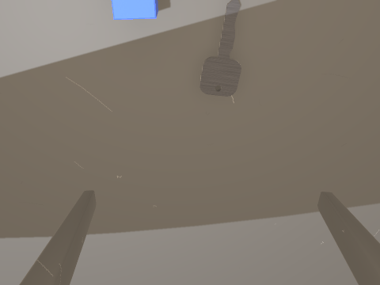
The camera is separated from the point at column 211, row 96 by twenty-one centimetres.
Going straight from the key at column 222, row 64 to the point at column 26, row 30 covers twelve centimetres.
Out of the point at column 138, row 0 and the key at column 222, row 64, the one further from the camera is the key at column 222, row 64.
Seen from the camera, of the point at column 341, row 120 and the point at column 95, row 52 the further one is the point at column 341, row 120.
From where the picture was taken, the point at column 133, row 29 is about eighteen centimetres away.
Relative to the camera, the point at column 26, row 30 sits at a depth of eighteen centimetres.
